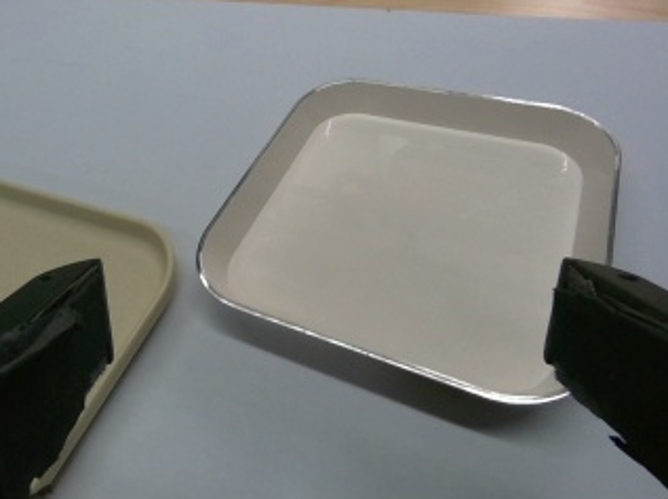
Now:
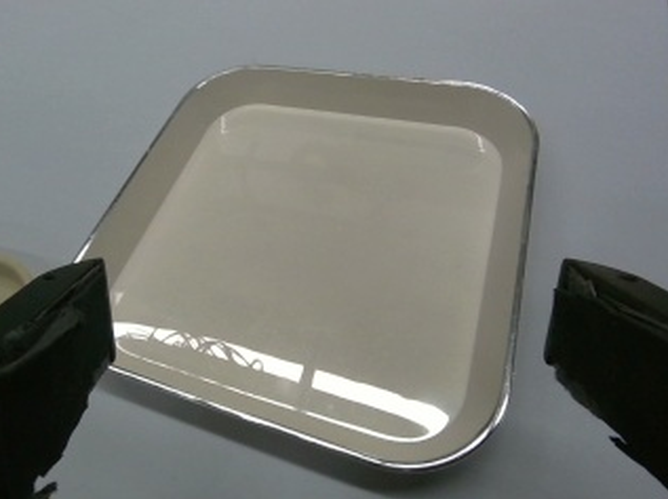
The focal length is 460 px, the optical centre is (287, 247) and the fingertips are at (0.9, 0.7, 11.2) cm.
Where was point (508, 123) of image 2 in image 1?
[591, 143]
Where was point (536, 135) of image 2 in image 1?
[619, 154]
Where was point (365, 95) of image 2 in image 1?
[459, 111]
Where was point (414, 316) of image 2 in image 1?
[499, 292]
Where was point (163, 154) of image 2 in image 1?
[279, 147]
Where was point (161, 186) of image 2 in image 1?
[275, 174]
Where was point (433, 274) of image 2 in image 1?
[517, 264]
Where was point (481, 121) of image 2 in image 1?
[565, 139]
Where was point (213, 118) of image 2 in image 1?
[319, 122]
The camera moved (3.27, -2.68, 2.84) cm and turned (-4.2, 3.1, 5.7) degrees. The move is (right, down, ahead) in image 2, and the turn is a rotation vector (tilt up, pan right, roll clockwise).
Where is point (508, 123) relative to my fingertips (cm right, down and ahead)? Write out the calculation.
In image 1: (591, 143)
Lens distortion: small
With the camera's turn undone = (591, 143) rotated by (4.2, -3.1, -5.7) degrees = (549, 83)
Disparity in x = 549 - 508 = 41 px
Pixels from centre = 549 - 287 = 262 px
Depth = (focal length · move right - pixels from centre · move ahead) / disparity = (460 · 3.27 - 262 · 2.84) / 41 = (1504.2 - 744.08) / 41 = 760.12 / 41 = 18.5 cm
Right of the camera = (x - centre x) · depth / focal length = (508 - 287) · 18.5 / 460 = 8.9 cm
Down from the camera = (y - centre y) · depth / focal length = (123 - 247) · 18.5 / 460 = -5.0 cm
Offset = (right, down, depth) - fingertips = (8.9, -5.0, 18.5) - (0.9, 0.7, 11.2) = (8.0, -5.7, 7.3) cm
Between the fingers? no
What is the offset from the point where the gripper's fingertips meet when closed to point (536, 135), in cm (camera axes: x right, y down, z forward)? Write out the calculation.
In image 1: (619, 154)
Lens distortion: small
With the camera's turn undone = (619, 154) rotated by (4.2, -3.1, -5.7) degrees = (576, 91)
Disparity in y = 91 - 135 = -44 px
Pixels from centre = 91 - 247 = -156 px
Depth = (focal length · move down - pixels from centre · move ahead) / disparity = (460 · (-2.68) - (-156) · 2.84) / (-44) = (-1232.8 - (-443.04)) / (-44) = -789.76 / (-44) = 17.9 cm
Right of the camera = (x - centre x) · depth / focal length = (536 - 287) · 17.9 / 460 = 9.7 cm
Down from the camera = (y - centre y) · depth / focal length = (135 - 247) · 17.9 / 460 = -4.4 cm
Offset = (right, down, depth) - fingertips = (9.7, -4.4, 17.9) - (0.9, 0.7, 11.2) = (8.8, -5.1, 6.7) cm
Between the fingers? no
